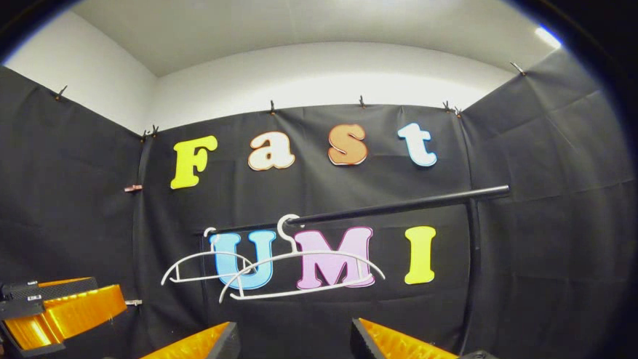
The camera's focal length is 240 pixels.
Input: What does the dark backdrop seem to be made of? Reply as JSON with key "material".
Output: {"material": "fabric"}
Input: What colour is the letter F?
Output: The letter F is yellow.
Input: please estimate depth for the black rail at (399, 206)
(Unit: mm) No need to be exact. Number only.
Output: 336
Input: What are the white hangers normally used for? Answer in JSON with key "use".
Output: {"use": "hanging clothes"}
